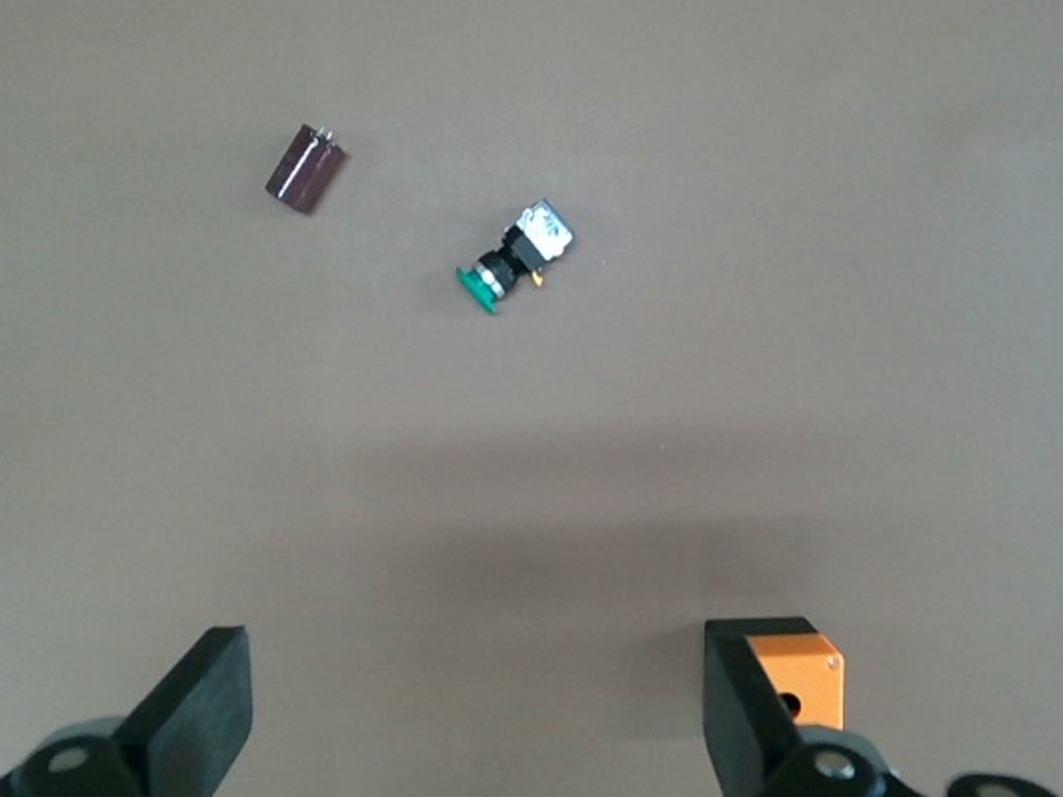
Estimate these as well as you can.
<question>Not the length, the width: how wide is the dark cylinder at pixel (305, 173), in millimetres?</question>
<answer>about 33 millimetres</answer>
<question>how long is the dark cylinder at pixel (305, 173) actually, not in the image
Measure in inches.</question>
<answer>about 2.2 inches</answer>
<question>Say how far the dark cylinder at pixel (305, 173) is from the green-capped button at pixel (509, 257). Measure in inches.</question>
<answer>about 5.7 inches</answer>
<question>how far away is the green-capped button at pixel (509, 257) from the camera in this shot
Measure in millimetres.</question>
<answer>about 514 millimetres</answer>
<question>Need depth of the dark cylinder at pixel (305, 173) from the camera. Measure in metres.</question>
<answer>about 0.507 metres</answer>
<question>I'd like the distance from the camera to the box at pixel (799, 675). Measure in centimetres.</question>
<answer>about 50.3 centimetres</answer>
